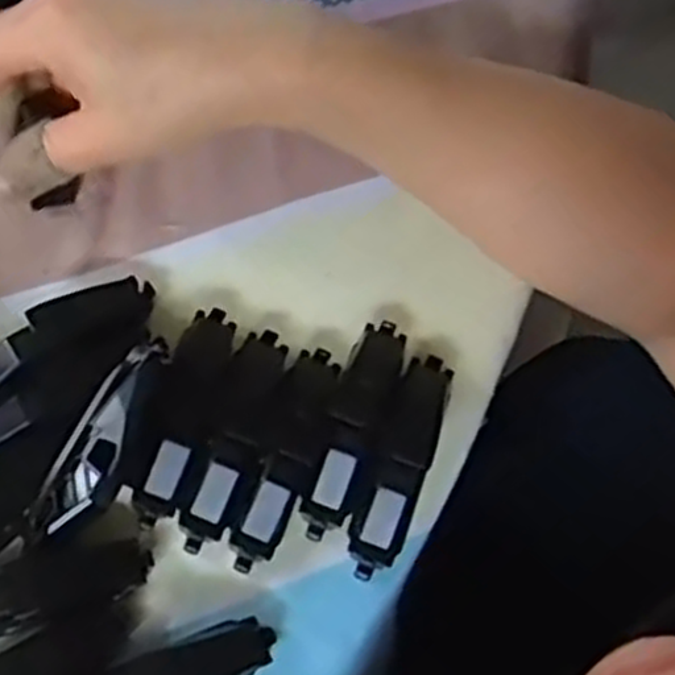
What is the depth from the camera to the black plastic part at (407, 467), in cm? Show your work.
Edge pixels: (435, 357), (362, 579)
True span parallel to the image plane ≈ 8.1 cm
Span in pixels = √((435 - 362)² + (579 - 357)²) = 234 px
Focal length ≈ 1010 px
Distance = focal length × true span / span in pixels = 1010 × 8.1 / 234 = 35.0 cm
